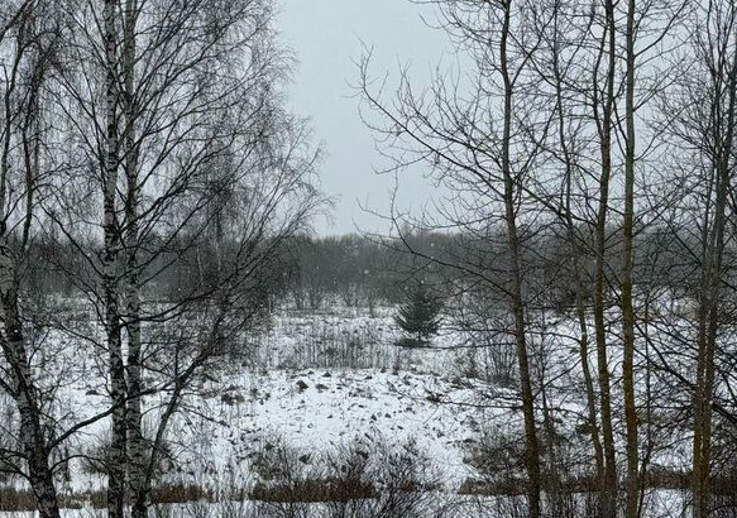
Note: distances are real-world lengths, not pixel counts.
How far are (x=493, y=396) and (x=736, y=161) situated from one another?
11.7ft

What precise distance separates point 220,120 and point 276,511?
5.07 metres

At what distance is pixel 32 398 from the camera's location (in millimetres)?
10261

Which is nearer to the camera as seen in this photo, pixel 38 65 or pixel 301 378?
pixel 38 65

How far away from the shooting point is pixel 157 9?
11.5 meters

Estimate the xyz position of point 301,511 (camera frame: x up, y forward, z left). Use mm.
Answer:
(-3301, 12492, 860)

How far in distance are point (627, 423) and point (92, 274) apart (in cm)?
606

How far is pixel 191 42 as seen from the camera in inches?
450

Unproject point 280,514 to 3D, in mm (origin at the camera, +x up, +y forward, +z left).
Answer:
(-3323, 12345, 1130)

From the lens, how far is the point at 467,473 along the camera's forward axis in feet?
67.5

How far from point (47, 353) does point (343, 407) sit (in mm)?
11608

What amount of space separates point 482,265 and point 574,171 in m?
1.36

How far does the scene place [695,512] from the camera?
429 inches

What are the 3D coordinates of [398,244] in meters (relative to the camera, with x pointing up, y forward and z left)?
(0.15, 11.51, -0.32)

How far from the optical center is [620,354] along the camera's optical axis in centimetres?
1502

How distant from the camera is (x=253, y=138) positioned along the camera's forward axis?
1139cm

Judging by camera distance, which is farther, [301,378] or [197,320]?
[301,378]

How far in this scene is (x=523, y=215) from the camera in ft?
37.9

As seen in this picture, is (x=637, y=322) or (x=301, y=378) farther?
(x=301, y=378)

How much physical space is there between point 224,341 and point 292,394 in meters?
15.0

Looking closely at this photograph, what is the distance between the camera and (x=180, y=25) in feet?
36.8
